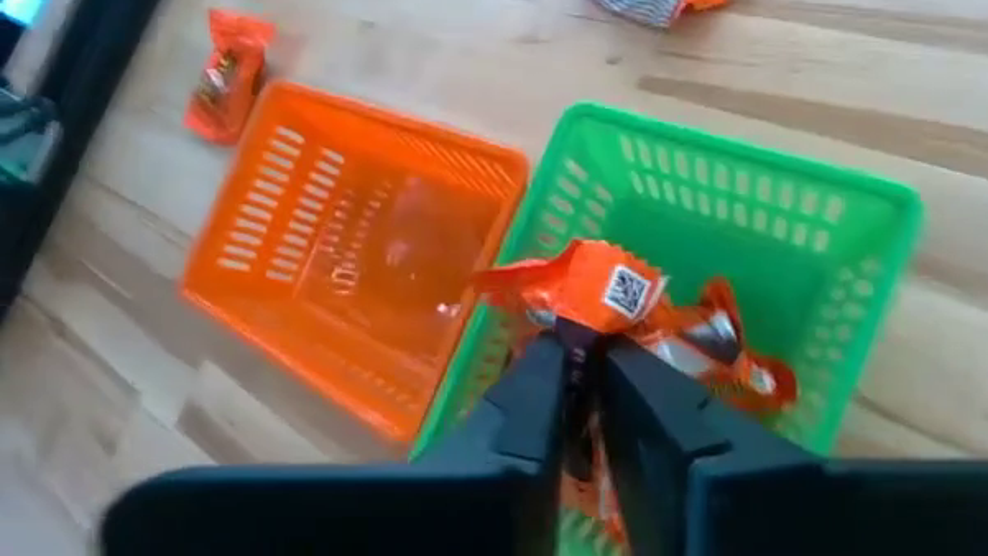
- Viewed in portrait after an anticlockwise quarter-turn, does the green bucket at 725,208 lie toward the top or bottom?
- Top.
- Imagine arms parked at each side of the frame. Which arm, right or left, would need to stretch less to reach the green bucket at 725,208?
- Right.
